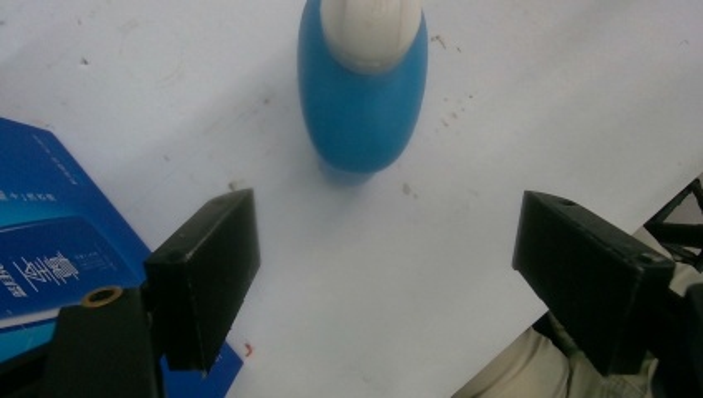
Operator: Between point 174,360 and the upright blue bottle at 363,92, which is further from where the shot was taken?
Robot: The upright blue bottle at 363,92, by depth.
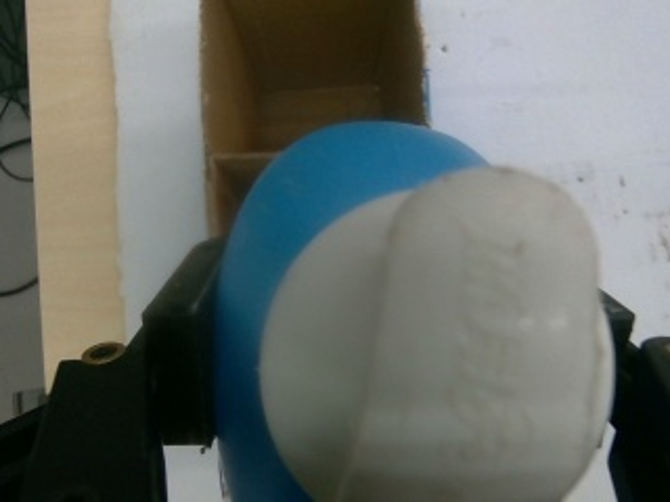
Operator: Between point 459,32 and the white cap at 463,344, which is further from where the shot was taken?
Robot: Point 459,32, by depth.
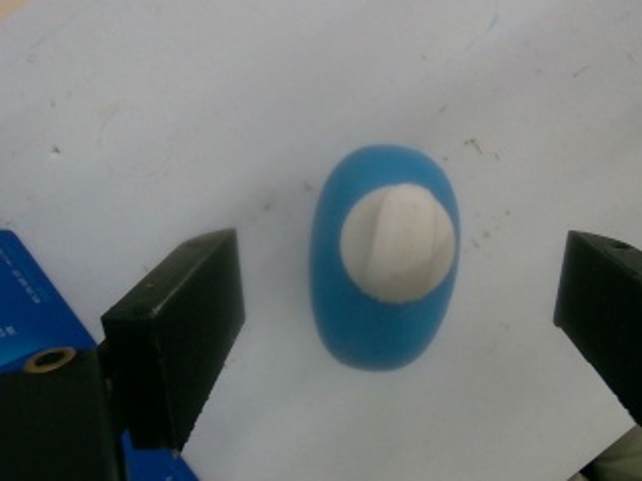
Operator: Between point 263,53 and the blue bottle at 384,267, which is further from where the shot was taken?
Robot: Point 263,53, by depth.
